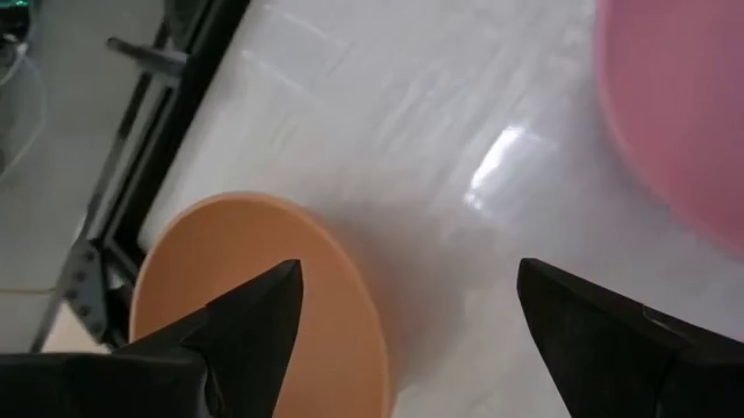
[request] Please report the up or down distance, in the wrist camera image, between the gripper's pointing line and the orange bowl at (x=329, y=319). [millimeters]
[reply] down 90 millimeters
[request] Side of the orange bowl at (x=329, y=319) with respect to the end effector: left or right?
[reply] left
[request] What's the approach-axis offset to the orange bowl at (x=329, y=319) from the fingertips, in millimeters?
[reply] approximately 104 millimeters
